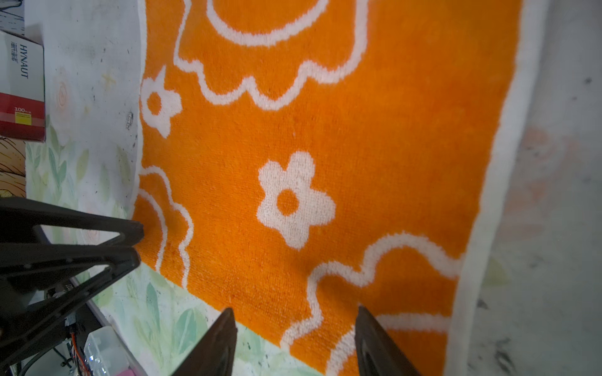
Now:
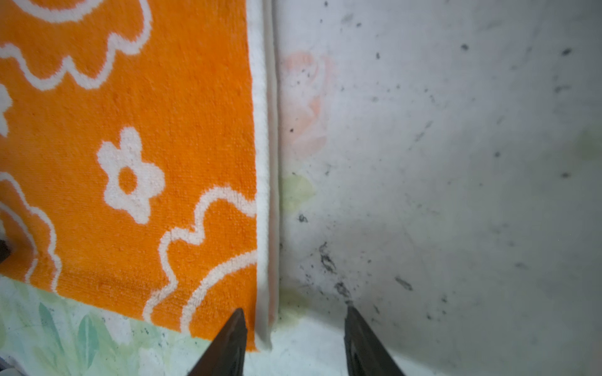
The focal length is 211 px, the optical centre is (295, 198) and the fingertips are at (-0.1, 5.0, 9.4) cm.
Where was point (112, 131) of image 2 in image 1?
[282, 152]
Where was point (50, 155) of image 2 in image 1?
[207, 162]
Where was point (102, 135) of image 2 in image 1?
[270, 154]
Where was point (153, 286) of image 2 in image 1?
[292, 315]
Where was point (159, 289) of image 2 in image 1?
[298, 320]
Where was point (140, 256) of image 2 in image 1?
[283, 278]
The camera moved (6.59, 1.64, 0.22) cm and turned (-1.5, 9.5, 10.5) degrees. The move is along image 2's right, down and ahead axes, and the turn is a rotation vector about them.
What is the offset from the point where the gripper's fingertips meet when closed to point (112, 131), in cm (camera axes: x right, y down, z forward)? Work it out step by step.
Match in image 1: (282, 152)
Lens distortion: small
Without the rotation = (282, 152) rotated by (1.5, -9.5, -10.5) degrees = (237, 151)
Disparity in x = 237 - 112 = 125 px
Pixels from centre = 237 - 295 = -58 px
Depth = (focal length * move right - pixels from centre * move ahead) / disparity = (211 * 6.59 - (-58) * 0.22) / 125 = (1390.49 - (-12.76)) / 125 = 1403.25 / 125 = 11.2 cm
Right of the camera ≈ -9.7 cm
Down from the camera ≈ -3.4 cm
From the fingertips = (right, down, depth) - fingertips = (-9.7, -3.4, 11.2) - (-0.1, 5.0, 9.4) = (-9.6, -8.4, 1.8) cm
Between the fingers? no
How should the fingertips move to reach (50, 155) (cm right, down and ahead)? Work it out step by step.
Match in image 1: (207, 162)
Lens distortion: small
Without the rotation = (207, 162) rotated by (1.5, -9.5, -10.5) degrees = (156, 174)
Disparity in x = 156 - 50 = 106 px
Pixels from centre = 156 - 295 = -139 px
Depth = (focal length * move right - pixels from centre * move ahead) / disparity = (211 * 6.59 - (-139) * 0.22) / 106 = (1390.49 - (-30.58)) / 106 = 1421.07 / 106 = 13.4 cm
Right of the camera = (x - centre x) * depth / focal length = (50 - 295) * 13.4 / 211 = -15.6 cm
Down from the camera = (y - centre y) * depth / focal length = (155 - 198) * 13.4 / 211 = -2.7 cm
From the fingertips = (right, down, depth) - fingertips = (-15.6, -2.7, 13.4) - (-0.1, 5.0, 9.4) = (-15.5, -7.7, 4.0) cm
Between the fingers? no
